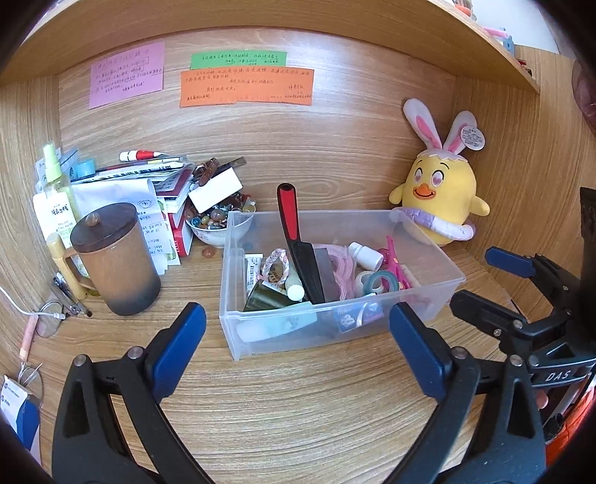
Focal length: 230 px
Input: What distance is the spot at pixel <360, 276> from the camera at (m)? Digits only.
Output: 0.271
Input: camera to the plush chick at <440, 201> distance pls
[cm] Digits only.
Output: 32.2
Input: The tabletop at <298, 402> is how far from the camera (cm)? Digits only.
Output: 16.9
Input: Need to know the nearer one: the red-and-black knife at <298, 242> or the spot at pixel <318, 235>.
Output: red-and-black knife at <298, 242>
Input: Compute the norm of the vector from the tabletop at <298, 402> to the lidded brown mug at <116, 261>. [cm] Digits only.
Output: 22.4
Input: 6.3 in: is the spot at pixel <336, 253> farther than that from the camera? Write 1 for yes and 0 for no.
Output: 1
